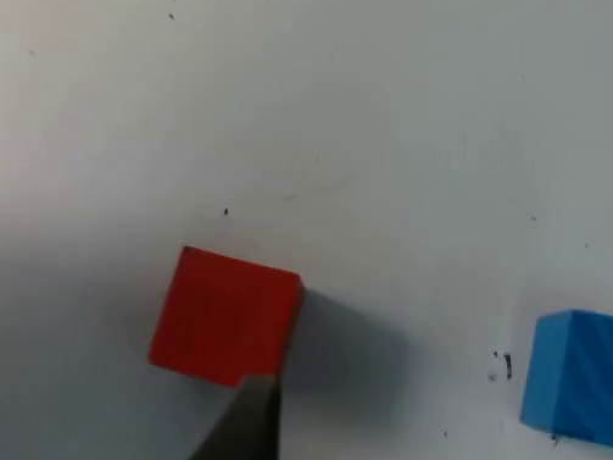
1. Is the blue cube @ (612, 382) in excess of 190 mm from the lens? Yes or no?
yes
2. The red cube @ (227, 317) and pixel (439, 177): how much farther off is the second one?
Estimated 62 mm.
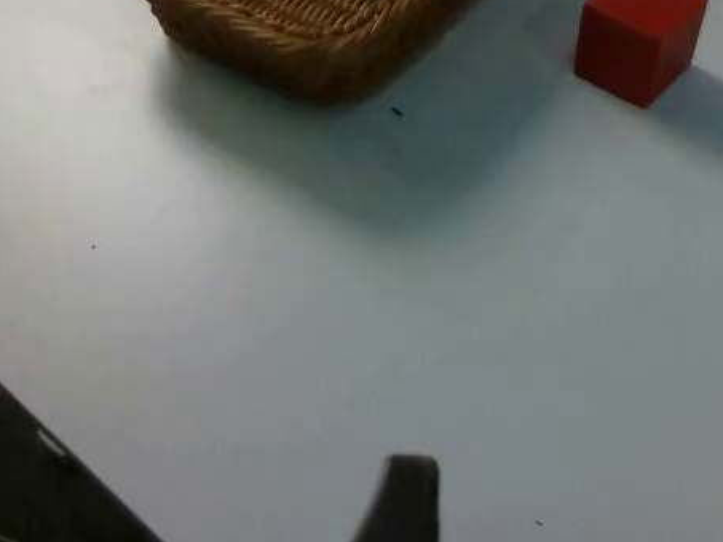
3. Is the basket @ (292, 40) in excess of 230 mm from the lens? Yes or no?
yes
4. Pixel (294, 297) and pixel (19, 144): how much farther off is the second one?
Estimated 76 mm.
